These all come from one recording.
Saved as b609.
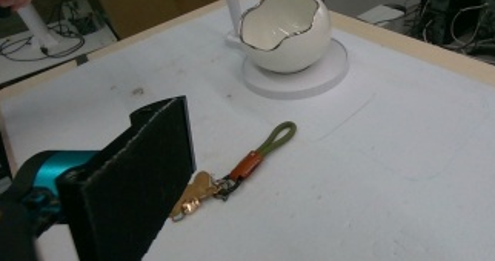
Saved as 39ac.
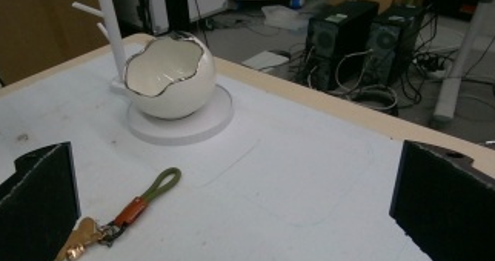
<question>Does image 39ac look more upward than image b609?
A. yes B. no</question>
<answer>A</answer>
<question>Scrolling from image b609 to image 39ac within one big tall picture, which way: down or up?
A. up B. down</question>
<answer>A</answer>
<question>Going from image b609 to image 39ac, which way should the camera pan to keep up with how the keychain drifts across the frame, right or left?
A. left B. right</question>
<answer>A</answer>
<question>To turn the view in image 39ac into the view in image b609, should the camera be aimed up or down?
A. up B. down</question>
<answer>B</answer>
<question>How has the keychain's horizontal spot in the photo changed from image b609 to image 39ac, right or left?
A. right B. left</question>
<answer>B</answer>
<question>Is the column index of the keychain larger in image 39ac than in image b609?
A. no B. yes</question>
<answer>A</answer>
